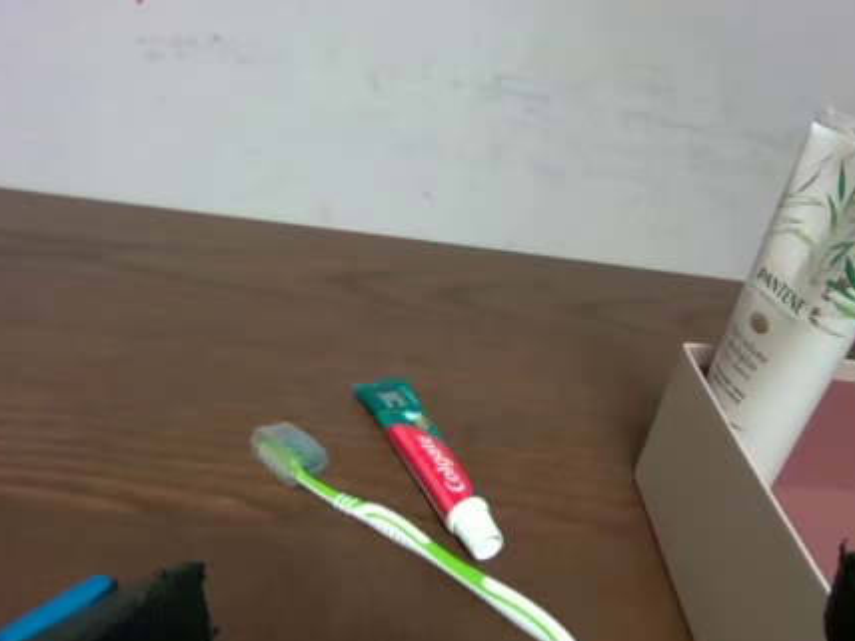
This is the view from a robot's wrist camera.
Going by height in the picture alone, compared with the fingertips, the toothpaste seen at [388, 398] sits higher.
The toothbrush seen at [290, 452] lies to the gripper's left.
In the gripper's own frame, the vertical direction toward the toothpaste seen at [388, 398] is down.
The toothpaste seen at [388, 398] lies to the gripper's left.
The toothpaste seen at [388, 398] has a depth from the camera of 0.375 m.
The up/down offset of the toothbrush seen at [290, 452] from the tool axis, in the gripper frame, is 0.112 m down.
